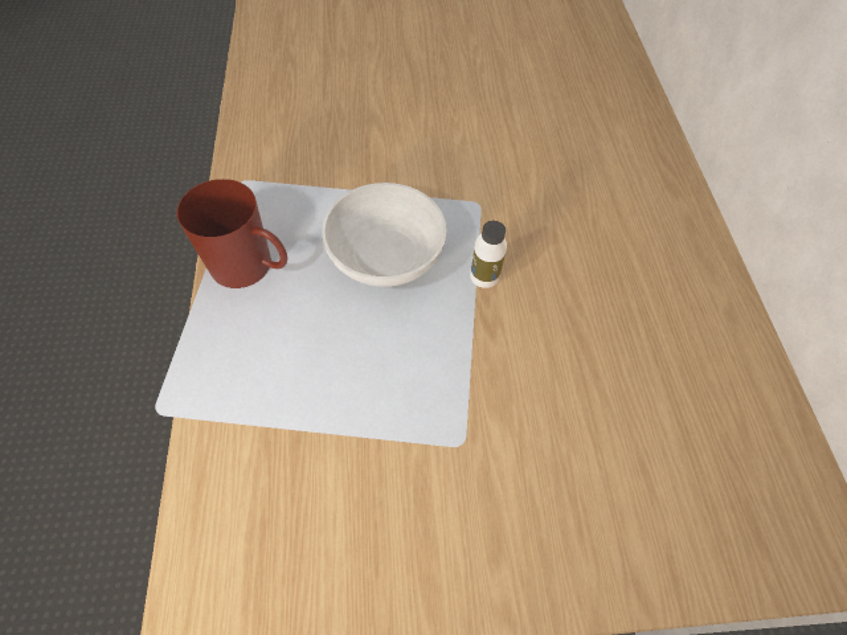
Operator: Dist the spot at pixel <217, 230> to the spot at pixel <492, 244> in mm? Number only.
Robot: 391
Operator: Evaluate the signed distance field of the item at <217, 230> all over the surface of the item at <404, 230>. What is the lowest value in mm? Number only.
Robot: 50
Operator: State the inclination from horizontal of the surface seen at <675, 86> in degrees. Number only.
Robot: 90
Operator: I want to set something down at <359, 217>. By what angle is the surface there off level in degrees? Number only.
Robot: 47
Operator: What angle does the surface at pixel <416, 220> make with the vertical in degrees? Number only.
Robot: 43
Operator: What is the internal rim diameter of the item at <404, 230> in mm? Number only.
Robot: 162
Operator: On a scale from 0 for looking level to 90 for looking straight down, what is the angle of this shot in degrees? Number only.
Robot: 59
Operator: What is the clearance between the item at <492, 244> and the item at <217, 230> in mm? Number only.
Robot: 250
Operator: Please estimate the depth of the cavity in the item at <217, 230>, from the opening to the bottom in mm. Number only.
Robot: 112
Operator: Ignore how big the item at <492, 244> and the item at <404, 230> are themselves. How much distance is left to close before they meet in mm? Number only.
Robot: 41
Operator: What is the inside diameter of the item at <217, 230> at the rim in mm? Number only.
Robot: 96
